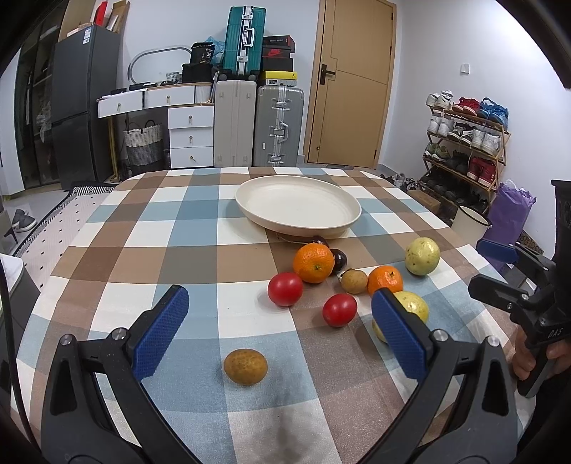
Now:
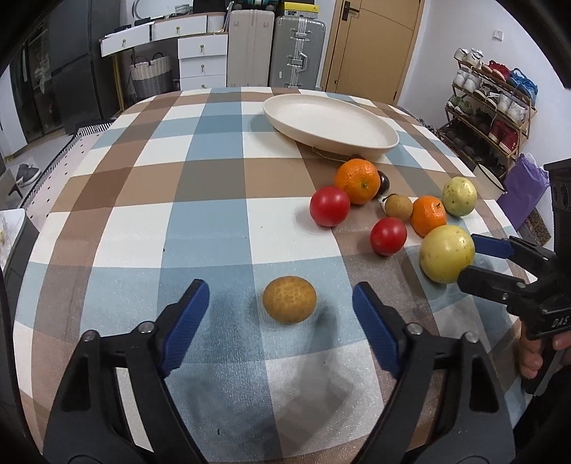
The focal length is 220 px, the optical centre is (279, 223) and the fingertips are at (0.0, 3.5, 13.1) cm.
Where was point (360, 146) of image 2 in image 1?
[319, 228]
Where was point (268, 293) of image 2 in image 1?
[226, 361]
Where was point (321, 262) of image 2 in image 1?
[277, 336]
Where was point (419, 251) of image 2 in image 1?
[372, 319]
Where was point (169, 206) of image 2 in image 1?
[153, 286]
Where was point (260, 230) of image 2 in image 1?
[227, 310]
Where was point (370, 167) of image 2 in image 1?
[323, 250]
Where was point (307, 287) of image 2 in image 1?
[257, 357]
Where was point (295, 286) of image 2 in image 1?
[247, 356]
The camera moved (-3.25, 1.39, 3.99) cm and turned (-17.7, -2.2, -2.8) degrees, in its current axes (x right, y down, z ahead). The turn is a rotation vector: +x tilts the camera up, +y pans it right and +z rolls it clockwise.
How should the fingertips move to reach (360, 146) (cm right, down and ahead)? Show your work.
In image 1: (319, 228)
Lens distortion: too large to triangulate
Estimated depth ≈ 25.1 cm
Right of the camera ≈ 10.2 cm
Down from the camera ≈ -9.8 cm
Offset = (right, down, depth) − fingertips = (10.2, -9.8, 25.1) − (0.0, 3.5, 13.1) = (10.2, -13.3, 12.0) cm
If I closed now, would that point be between the fingertips? no
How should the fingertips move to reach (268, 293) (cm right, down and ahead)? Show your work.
In image 1: (226, 361)
Lens distortion: too large to triangulate
Estimated depth ≈ 13.4 cm
Right of the camera = (x − centre x) × depth / focal length = (268 − 279) × 13.4 / 220 = -0.7 cm
Down from the camera = (y − centre y) × depth / focal length = (293 − 223) × 13.4 / 220 = 4.3 cm
Offset = (right, down, depth) − fingertips = (-0.7, 4.3, 13.4) − (0.0, 3.5, 13.1) = (-0.7, 0.8, 0.3) cm
If I closed now, would that point be between the fingertips? yes
